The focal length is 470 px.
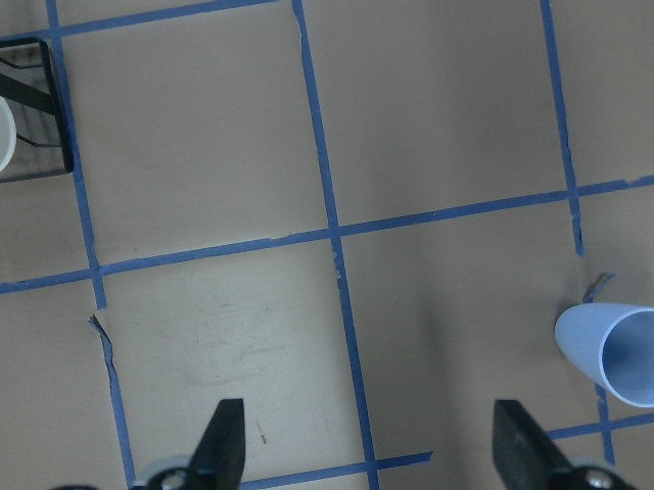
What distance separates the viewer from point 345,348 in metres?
0.48

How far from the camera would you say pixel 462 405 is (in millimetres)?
481

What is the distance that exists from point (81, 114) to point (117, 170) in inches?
2.59

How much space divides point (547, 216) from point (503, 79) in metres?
0.14

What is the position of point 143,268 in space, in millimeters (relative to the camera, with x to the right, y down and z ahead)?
(-188, 25, 474)

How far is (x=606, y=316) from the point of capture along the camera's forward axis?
0.40 m

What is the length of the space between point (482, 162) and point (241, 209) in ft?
0.81

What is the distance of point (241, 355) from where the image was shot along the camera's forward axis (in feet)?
1.57

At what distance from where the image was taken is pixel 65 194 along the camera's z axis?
18.53 inches

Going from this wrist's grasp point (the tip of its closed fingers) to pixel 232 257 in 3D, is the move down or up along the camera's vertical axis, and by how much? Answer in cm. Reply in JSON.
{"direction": "up", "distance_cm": 4.5}

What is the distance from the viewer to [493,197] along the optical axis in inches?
18.70

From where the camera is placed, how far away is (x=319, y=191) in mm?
474

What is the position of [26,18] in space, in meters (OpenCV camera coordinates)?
(-0.303, -0.224, 0.466)

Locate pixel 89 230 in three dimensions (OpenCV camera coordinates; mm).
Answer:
(-242, -14, 472)

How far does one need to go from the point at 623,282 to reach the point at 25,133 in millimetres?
618

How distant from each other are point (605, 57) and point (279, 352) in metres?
0.44

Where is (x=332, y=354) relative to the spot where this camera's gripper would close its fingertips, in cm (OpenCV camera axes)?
(-1.1, 5.4, 31.8)

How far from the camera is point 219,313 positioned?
0.48 metres

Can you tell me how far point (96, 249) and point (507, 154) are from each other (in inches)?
16.63

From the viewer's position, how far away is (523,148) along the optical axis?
47.4 centimetres

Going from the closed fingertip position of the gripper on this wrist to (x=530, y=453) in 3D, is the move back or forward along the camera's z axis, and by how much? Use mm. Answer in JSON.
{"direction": "back", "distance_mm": 41}

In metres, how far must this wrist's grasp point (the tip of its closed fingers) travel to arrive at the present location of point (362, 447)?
0.35
